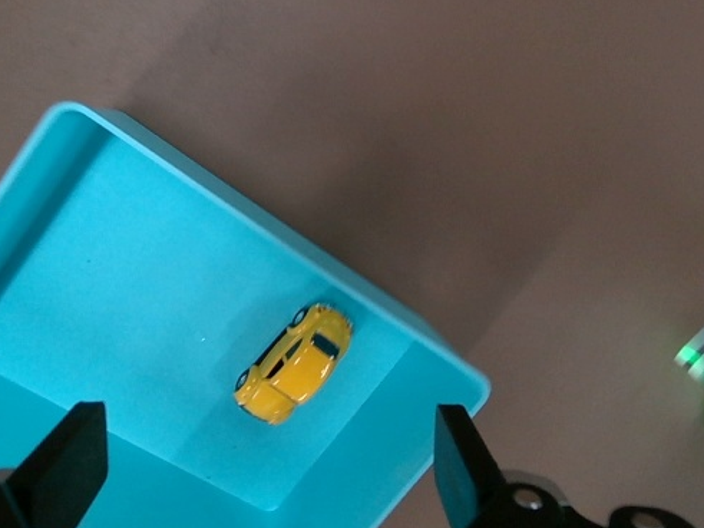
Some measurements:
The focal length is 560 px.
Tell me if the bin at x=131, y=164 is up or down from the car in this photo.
up
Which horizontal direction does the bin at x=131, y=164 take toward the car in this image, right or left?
right
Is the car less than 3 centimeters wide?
no
